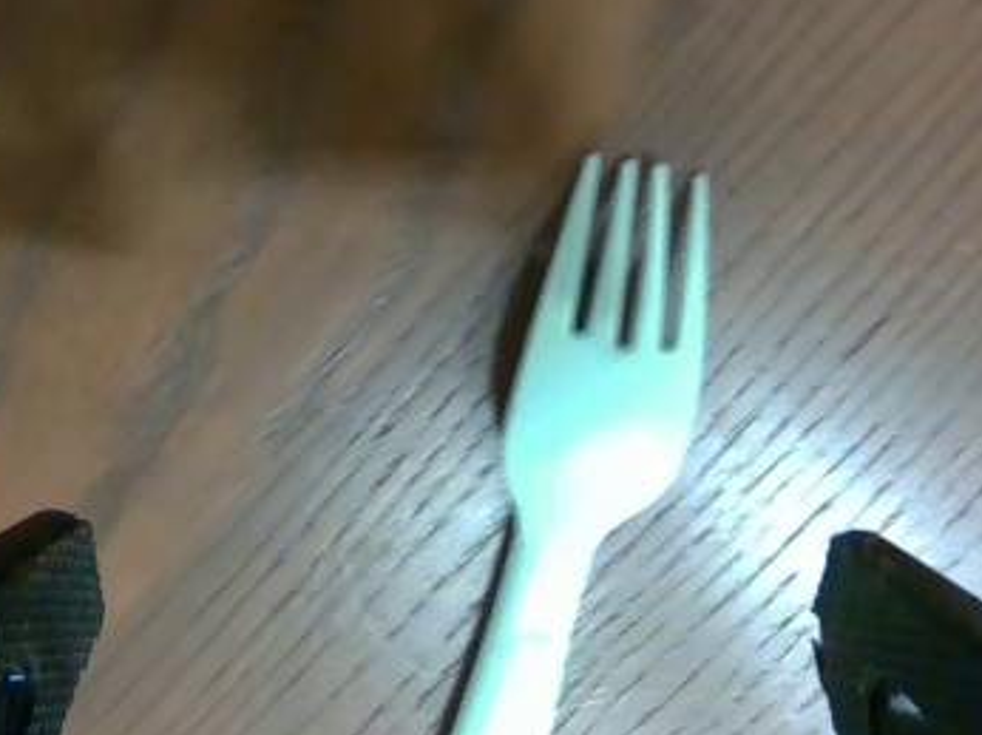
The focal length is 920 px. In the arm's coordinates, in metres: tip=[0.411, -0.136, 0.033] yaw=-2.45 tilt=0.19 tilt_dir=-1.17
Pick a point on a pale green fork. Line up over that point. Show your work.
Pale green fork: pixel (603, 415)
Spot straight below the gripper: (435, 421)
Error right in the picture ≈ 0.022 m
Error up in the picture ≈ 0.006 m
Picture right, in the arm's axes = (cos(yaw), sin(yaw)) = (cos(-2.45), sin(-2.45)) = (-0.770, -0.638)
Picture up, in the arm's axes = (-sin(yaw), cos(yaw)) = (0.638, -0.770)
Move = error right × picture right + error up × picture up = 0.022 × (-0.770, -0.638) + 0.006 × (0.638, -0.770) = (-0.013, -0.019) m
Goal = tip + move = (0.411, -0.136) + (-0.013, -0.019) = (0.398, -0.155) m
Distance to move = √((-0.013)² + (-0.019)²) = 0.023 m
Lined up before the move (within 0.02 m)? 0.023 ≥ 0.02, so no
